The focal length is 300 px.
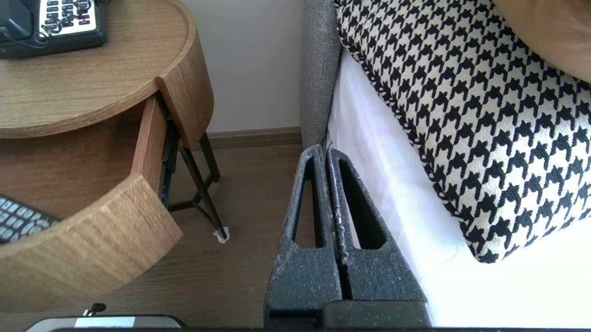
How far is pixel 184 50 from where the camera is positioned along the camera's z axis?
404 millimetres

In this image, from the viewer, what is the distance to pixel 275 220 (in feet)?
2.831

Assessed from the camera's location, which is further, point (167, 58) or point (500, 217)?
point (167, 58)

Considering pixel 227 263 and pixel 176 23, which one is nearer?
pixel 176 23

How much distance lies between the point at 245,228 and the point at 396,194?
64.4 centimetres

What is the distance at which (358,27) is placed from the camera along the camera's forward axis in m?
0.283

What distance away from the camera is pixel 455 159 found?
18.5cm

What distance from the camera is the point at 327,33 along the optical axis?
0.396 metres

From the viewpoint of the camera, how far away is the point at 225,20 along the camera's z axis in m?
0.668

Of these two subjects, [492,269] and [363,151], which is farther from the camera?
[363,151]

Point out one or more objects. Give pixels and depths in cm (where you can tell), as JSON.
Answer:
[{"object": "bed", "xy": [383, 184], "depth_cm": 28.6}, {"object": "black-and-white pillow", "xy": [461, 115]}]

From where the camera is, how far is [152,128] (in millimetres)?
389

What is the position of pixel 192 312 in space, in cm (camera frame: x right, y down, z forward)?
(-25.4, 36.2, 71.9)

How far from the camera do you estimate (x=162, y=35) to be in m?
0.443

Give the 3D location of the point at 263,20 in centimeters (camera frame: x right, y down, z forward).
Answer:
(-7.4, -32.9, 67.4)

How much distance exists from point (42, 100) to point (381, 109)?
1.315 feet

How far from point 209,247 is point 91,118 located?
544 mm

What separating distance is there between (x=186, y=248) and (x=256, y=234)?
7.65 inches
